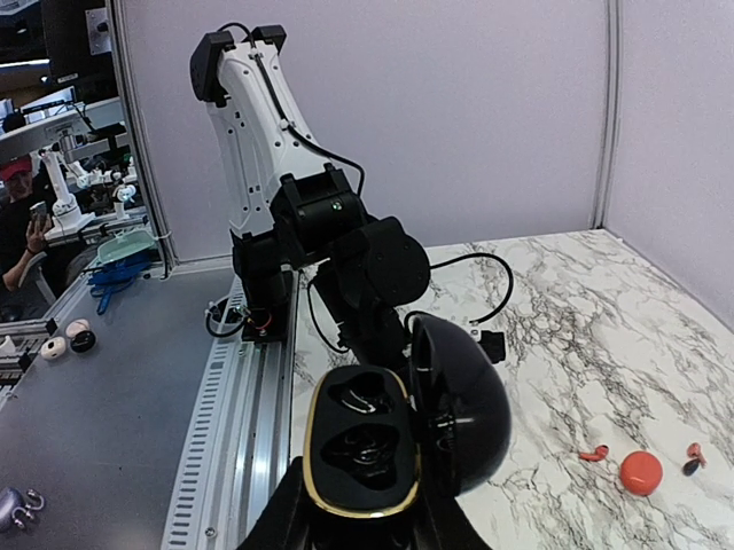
camera depth of the spot at pixel (x=33, y=389) = 18.7 in
distance from camera to the spot at pixel (x=578, y=513) = 11.2 in
camera depth of the spot at pixel (x=403, y=201) = 32.0 in
farther one between the spot at pixel (x=270, y=309) and the spot at pixel (x=556, y=91) = the spot at pixel (x=556, y=91)
closest between the spot at pixel (x=396, y=465) and the spot at pixel (x=219, y=439) = the spot at pixel (x=396, y=465)
